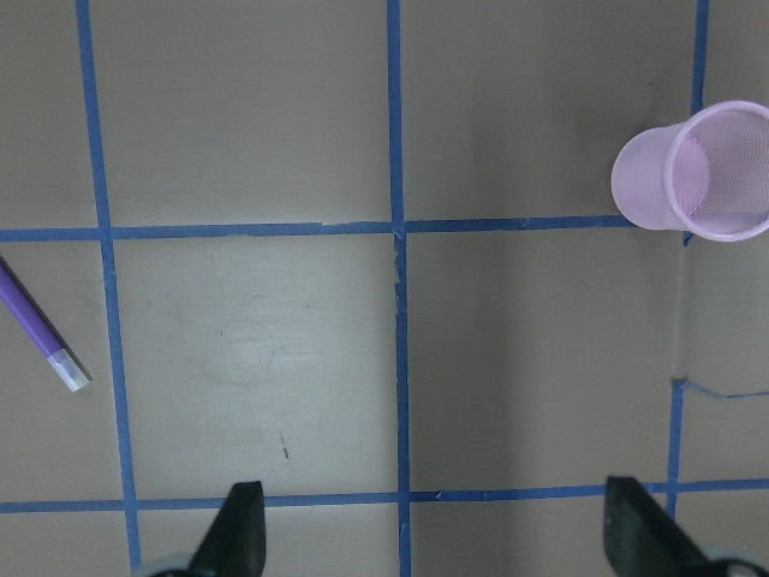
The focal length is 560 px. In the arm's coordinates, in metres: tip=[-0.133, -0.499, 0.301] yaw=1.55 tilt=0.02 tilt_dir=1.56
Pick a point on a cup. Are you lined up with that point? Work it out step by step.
Cup: at (696, 179)
Going straight down, the gripper lands at: (396, 317)
Offset right in the image ≈ 0.245 m
Offset up in the image ≈ 0.108 m
Image right, in the arm's axes = (cos(yaw), sin(yaw)) = (cos(1.55), sin(1.55)) = (0.021, 1.000)
Image up, in the arm's axes = (-sin(yaw), cos(yaw)) = (-1.000, 0.021)
Move = offset right × image right + offset up × image up = 0.245 × (0.021, 1.000) + 0.108 × (-1.000, 0.021) = (-0.103, 0.247) m
New position = tip + move = (-0.133, -0.499) + (-0.103, 0.247) = (-0.236, -0.252) m
Length of the move = √((-0.103)² + 0.247²) = 0.268 m
Lined up (within 0.02 m)? 0.268 ≥ 0.02, so no
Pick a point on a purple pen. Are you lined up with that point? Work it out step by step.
Purple pen: at (42, 327)
Going straight down, the gripper lands at: (396, 317)
Offset right in the image ≈ -0.293 m
Offset up in the image ≈ 0.000 m
Image right, in the arm's axes = (cos(yaw), sin(yaw)) = (cos(1.55), sin(1.55)) = (0.021, 1.000)
Image up, in the arm's axes = (-sin(yaw), cos(yaw)) = (-1.000, 0.021)
Move = offset right × image right + offset up × image up = -0.293 × (0.021, 1.000) + 0.000 × (-1.000, 0.021) = (-0.006, -0.293) m
New position = tip + move = (-0.133, -0.499) + (-0.006, -0.293) = (-0.139, -0.792) m
Length of the move = √((-0.006)² + (-0.293)²) = 0.293 m
Lined up (within 0.02 m)? 0.293 ≥ 0.02, so no
